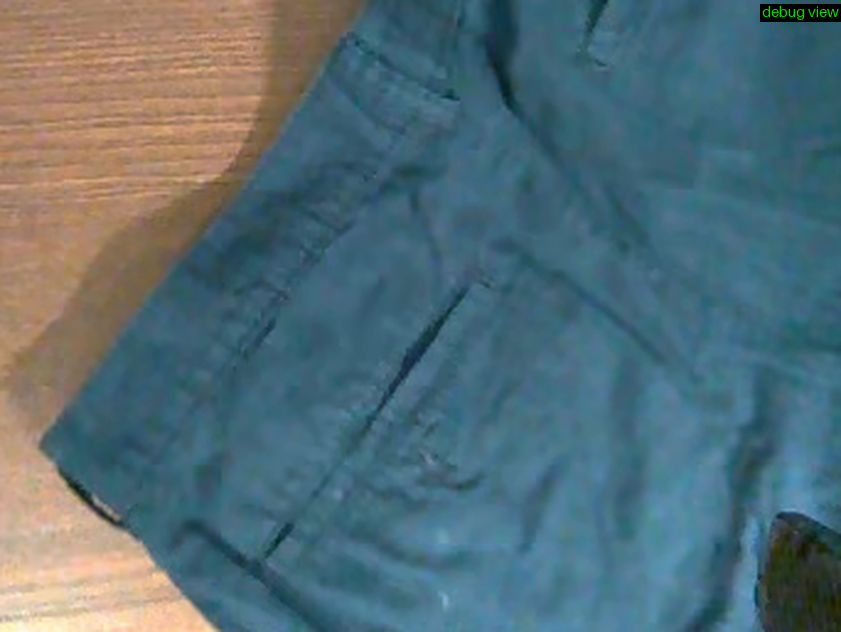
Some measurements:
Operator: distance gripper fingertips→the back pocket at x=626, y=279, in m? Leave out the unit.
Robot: 0.260
